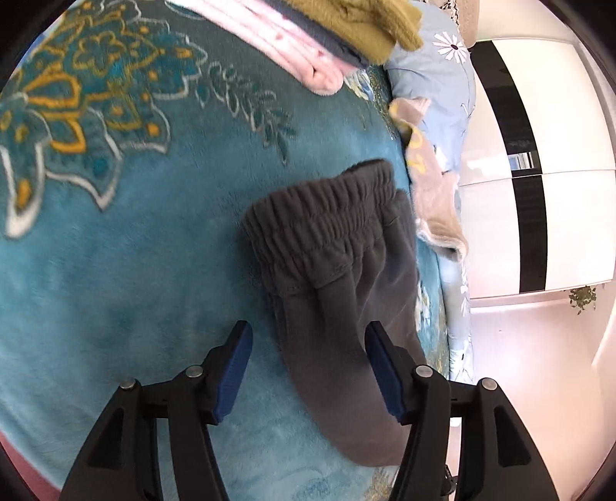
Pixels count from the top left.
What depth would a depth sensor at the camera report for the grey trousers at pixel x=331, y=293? Roughly 11.3 cm.
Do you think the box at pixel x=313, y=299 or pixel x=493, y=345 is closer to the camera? I can't spot any box.
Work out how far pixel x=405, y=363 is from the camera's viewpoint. 8.4 cm, roughly.
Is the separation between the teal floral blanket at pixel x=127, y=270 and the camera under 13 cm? yes
